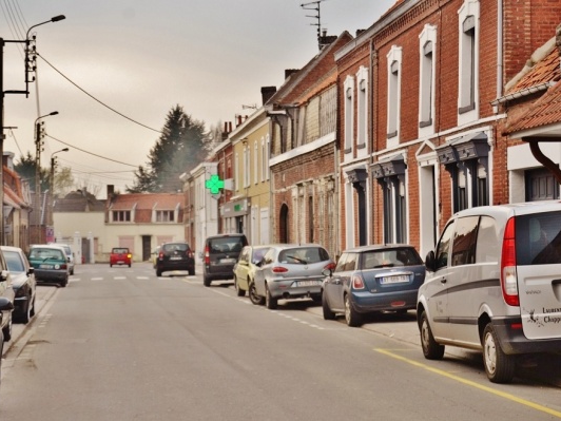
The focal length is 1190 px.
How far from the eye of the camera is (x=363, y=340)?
62.8 feet

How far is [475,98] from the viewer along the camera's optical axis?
2487 centimetres

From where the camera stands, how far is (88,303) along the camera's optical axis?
105ft

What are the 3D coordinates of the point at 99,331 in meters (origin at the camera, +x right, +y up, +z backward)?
(-3.21, -2.15, -21.17)

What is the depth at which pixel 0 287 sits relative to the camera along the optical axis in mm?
18458

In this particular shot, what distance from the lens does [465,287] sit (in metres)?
13.8

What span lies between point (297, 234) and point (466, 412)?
1457 inches

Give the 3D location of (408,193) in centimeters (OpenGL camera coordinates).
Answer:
(327, 43, -3051)

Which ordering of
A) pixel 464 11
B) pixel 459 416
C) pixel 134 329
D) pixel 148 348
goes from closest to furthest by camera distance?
1. pixel 459 416
2. pixel 148 348
3. pixel 134 329
4. pixel 464 11

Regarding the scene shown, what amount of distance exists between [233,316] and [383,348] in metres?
8.66

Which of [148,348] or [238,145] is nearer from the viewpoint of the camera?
[148,348]

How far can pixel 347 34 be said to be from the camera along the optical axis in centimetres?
5380

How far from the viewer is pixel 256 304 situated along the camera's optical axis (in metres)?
31.0

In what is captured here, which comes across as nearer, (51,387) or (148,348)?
(51,387)

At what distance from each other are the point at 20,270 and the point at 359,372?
1292 cm

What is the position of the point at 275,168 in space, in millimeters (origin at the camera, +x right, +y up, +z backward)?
(-211, 1873, -53000)

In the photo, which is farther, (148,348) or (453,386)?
(148,348)

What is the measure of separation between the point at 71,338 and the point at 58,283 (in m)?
26.4

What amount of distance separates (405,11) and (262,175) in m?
27.7

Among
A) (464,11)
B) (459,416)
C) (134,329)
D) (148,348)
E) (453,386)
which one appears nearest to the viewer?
(459,416)

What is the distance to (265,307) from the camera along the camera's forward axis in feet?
96.8

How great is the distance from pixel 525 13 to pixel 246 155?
134ft

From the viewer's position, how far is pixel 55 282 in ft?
149
